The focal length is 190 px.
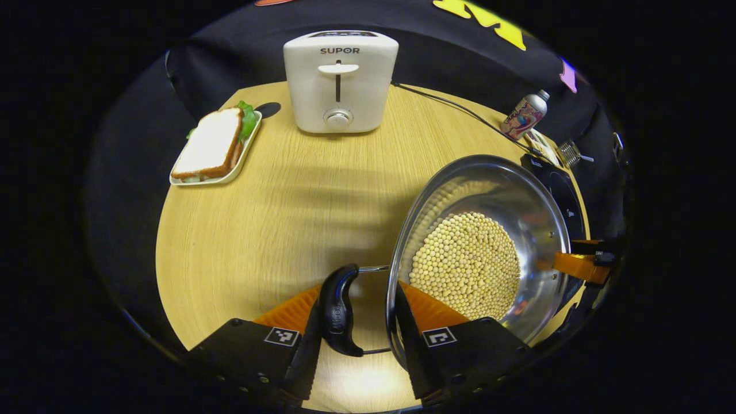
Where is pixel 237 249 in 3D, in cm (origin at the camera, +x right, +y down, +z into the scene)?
(-13.8, 4.9, 15.7)

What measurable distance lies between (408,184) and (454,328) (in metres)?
0.18

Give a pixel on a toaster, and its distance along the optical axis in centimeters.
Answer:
(339, 80), 13.9 centimeters

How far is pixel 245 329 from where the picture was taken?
56mm

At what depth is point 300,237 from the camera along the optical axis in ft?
0.57

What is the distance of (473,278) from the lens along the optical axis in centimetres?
16.7

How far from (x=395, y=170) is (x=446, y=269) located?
0.14 m

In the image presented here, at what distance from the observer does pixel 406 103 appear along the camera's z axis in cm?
29.3

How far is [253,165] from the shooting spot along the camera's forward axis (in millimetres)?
198

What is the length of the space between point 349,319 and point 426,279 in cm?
9.8

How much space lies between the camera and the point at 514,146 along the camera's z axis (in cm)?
29.8

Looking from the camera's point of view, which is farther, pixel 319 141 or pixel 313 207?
pixel 319 141

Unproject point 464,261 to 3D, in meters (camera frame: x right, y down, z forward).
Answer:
(0.108, 0.065, 0.176)

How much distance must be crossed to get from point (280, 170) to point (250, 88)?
1.117 ft

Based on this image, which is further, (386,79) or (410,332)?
(386,79)

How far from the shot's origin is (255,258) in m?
0.16

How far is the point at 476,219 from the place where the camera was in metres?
0.20

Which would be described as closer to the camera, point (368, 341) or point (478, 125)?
point (368, 341)

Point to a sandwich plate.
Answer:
[215,144]
